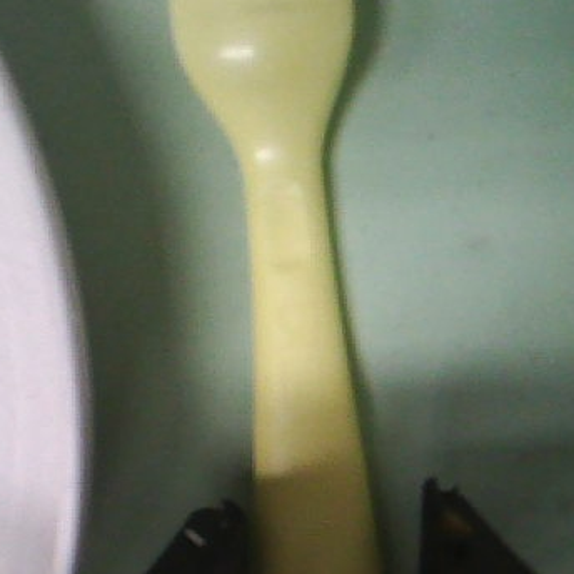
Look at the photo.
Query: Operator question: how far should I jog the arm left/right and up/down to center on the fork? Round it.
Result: Correction is 0 in to the left and 3 in up.
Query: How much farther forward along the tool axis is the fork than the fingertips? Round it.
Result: Approximately 1 in.
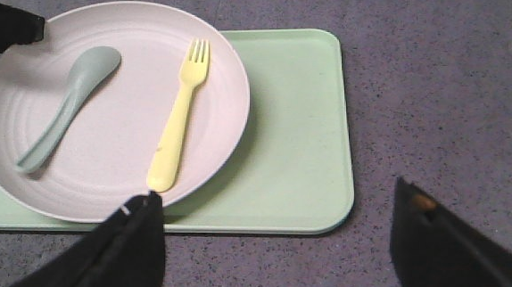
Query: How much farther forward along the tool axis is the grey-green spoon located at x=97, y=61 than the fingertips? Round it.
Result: Approximately 14 in.
